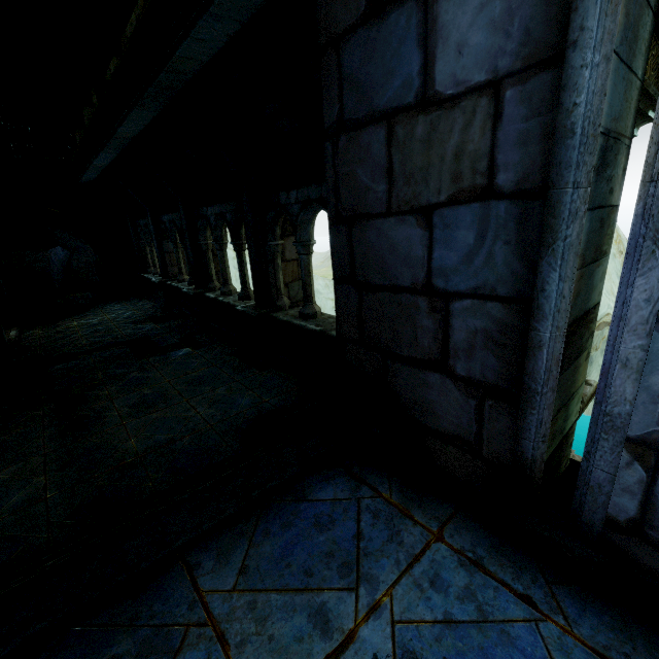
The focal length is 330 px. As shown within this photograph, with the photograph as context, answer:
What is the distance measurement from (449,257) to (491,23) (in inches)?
36.5

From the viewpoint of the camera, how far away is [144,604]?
1544mm

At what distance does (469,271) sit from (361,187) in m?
0.84

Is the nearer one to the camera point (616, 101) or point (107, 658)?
point (616, 101)

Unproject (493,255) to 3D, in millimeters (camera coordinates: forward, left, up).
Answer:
(1521, -758, 340)

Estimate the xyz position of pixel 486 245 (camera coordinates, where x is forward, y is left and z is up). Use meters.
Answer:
(1.53, -0.73, 0.39)

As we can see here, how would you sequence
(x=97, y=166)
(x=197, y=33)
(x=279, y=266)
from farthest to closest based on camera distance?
(x=97, y=166) > (x=279, y=266) > (x=197, y=33)

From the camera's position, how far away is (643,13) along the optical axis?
1228mm

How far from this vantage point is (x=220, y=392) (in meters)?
5.37

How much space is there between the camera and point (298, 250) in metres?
5.38

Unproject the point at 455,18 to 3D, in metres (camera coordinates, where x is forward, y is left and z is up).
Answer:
(1.39, -0.53, 1.31)

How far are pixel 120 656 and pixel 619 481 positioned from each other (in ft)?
7.17

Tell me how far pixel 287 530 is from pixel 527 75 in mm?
2407

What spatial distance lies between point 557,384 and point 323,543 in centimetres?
142

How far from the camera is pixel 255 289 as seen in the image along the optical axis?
6.34m

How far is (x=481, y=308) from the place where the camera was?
1624 mm

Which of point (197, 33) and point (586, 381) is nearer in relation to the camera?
point (586, 381)

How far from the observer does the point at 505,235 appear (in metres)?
1.46

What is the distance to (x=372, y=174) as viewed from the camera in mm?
1915

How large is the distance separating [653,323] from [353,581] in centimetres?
165

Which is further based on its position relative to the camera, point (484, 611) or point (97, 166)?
point (97, 166)

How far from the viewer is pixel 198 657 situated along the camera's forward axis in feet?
4.40

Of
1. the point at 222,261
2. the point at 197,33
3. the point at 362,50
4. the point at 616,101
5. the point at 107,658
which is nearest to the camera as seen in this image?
the point at 616,101
